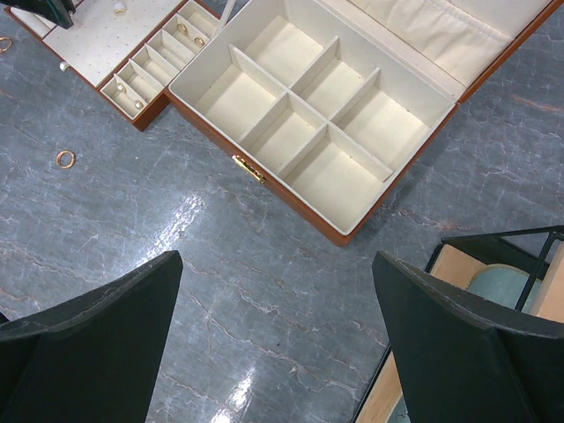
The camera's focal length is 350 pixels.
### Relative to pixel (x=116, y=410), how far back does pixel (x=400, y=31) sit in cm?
23.3

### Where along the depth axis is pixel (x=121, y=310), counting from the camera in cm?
9.5

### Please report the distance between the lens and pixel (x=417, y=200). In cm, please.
37.0

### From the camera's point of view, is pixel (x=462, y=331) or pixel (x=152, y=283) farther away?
pixel (x=152, y=283)

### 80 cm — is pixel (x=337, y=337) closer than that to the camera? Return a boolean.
True

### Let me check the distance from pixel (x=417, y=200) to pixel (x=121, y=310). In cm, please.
33.7

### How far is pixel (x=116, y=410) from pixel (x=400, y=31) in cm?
36.1

